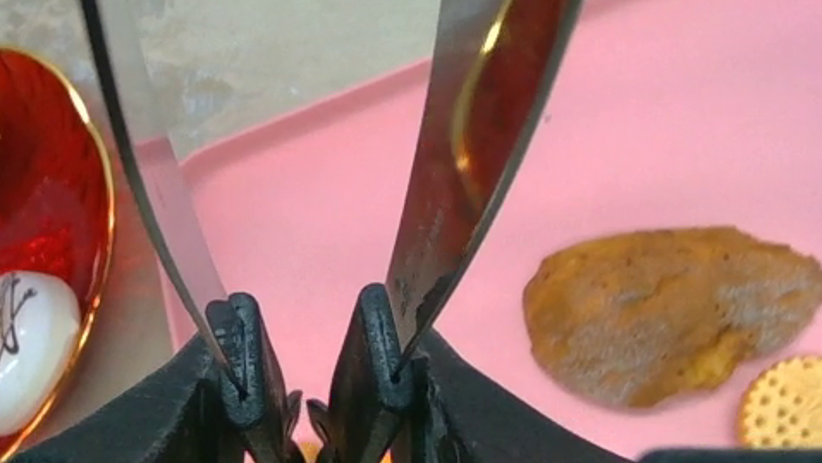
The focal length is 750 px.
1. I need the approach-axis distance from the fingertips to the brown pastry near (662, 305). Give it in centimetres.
5.6 cm more.
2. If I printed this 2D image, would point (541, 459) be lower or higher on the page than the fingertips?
Point (541, 459) is lower in the 2D image.
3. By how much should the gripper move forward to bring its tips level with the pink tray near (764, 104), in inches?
5.4 in or so.
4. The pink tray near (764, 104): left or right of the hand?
Right, judging by the image.
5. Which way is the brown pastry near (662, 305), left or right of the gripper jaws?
Right for the brown pastry near (662, 305).
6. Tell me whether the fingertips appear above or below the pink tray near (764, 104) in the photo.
The fingertips appear below the pink tray near (764, 104) in the photo.
